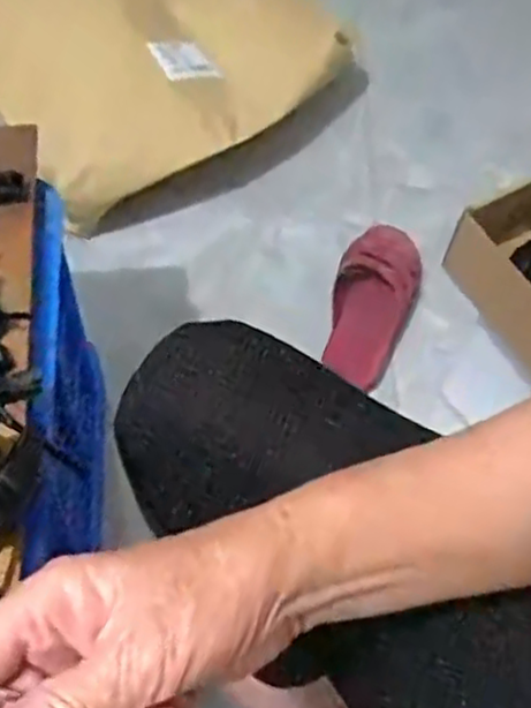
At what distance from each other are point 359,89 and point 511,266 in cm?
54.2

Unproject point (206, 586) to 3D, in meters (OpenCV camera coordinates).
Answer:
(-0.020, 0.076, 0.268)

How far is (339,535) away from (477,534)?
5.3 cm

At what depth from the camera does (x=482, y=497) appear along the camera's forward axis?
305mm

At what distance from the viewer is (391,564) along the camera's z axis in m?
0.303

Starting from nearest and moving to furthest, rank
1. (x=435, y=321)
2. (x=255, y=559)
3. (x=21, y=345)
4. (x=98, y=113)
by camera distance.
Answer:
(x=255, y=559) → (x=21, y=345) → (x=435, y=321) → (x=98, y=113)

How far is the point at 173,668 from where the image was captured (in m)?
0.256

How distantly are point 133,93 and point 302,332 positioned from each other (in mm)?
359

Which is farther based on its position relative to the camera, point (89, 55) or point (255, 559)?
point (89, 55)

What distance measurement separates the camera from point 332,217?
1015 millimetres

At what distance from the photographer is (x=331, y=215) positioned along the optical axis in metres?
1.019

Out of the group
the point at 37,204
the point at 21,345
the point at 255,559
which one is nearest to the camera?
the point at 255,559

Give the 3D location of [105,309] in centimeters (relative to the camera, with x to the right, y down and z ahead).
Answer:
(-18.9, -5.3, 93.6)

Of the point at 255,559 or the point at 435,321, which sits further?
the point at 435,321

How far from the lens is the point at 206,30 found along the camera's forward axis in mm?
1137

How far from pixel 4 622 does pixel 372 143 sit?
948 mm

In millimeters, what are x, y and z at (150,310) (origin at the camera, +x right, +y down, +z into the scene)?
(-135, -51, 935)

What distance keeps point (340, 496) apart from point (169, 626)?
0.079 metres

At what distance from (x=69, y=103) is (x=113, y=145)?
75mm

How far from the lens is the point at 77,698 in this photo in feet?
0.800

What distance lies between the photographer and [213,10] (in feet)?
3.641

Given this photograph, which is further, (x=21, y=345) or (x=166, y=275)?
(x=166, y=275)

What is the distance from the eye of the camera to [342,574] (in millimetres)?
301
